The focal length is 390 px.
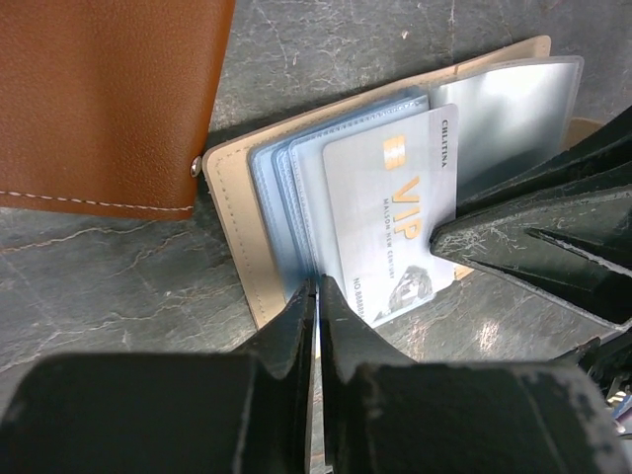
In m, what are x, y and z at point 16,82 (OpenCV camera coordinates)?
(-0.064, -0.033, 0.081)

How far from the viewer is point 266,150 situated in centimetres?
11.6

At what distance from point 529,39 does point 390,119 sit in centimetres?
8.7

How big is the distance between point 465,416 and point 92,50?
100 mm

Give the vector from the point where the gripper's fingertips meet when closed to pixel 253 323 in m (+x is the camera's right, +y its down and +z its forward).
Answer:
(-0.025, 0.014, 0.003)

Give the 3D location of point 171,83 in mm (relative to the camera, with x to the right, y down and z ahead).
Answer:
(-38, -39, 96)

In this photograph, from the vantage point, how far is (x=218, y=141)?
0.394 ft

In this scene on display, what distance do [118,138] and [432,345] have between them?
0.186 metres

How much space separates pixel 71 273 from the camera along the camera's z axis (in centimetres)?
11.4

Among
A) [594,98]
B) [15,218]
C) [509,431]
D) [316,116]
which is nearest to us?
[509,431]

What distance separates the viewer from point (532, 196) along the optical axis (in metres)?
0.144

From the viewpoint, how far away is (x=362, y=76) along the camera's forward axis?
0.136 m

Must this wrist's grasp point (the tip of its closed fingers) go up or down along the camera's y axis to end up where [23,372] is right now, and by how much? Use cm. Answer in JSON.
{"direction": "down", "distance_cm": 2.2}

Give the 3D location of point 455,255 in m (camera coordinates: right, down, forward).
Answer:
(0.055, 0.007, 0.158)

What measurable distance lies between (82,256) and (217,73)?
6.6 centimetres

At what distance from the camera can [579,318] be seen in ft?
0.987

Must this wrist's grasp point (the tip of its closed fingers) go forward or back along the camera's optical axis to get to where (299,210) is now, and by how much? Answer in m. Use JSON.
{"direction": "back", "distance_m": 0.020}

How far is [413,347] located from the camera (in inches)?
8.22

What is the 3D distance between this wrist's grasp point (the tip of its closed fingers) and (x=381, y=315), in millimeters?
38

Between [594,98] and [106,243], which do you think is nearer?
[106,243]

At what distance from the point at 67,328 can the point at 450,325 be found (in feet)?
0.601

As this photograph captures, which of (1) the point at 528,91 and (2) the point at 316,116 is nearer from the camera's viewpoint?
(2) the point at 316,116

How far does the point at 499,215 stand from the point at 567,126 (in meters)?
0.071

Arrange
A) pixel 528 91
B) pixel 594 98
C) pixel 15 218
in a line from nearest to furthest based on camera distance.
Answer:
pixel 15 218 < pixel 528 91 < pixel 594 98

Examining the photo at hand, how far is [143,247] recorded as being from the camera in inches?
4.76

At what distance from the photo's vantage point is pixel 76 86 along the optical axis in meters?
0.086

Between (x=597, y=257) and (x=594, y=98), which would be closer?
(x=597, y=257)
